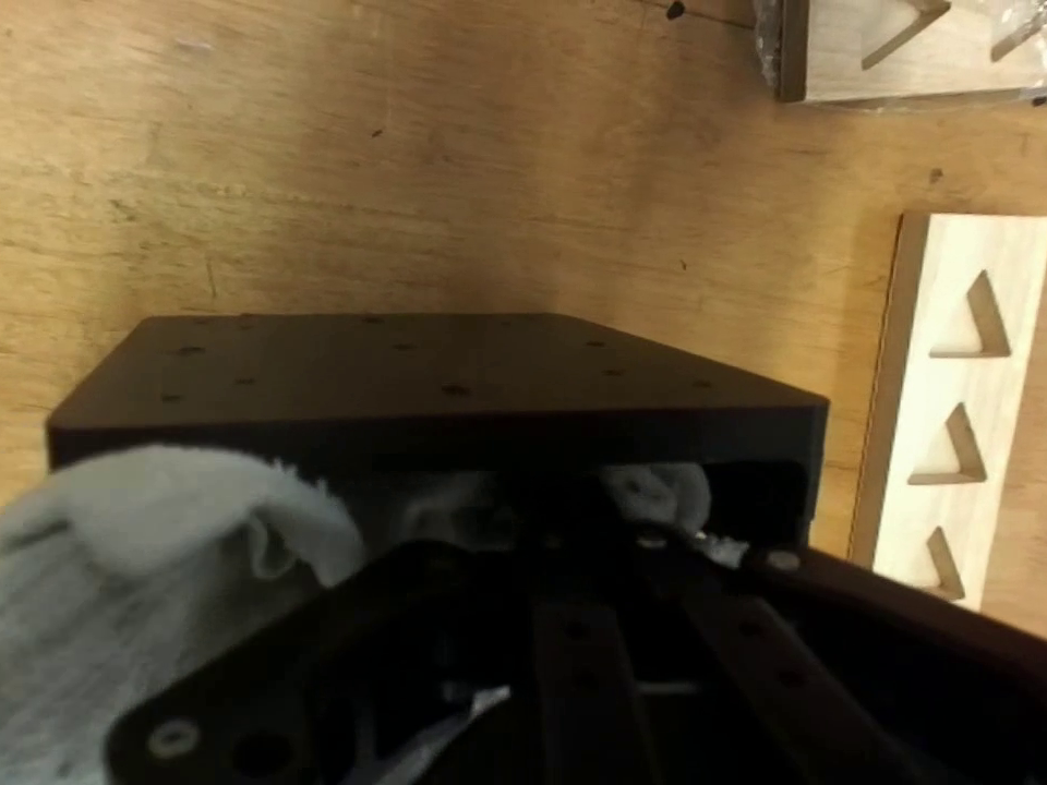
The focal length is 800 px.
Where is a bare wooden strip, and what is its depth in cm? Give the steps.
Pixel: (962, 402)
Edge pixels: (876, 389), (1018, 415)
Size in pixels = √((1018 - 876)² + (415 - 389)²) = 144 px
Physical size ≈ 5.7 cm
Distance from the camera = focal length × physical size / size in pixels = 800 × 5.7 / 144 = 31.7 cm
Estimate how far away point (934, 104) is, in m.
0.278
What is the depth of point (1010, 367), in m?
0.297
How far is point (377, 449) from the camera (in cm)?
12.5
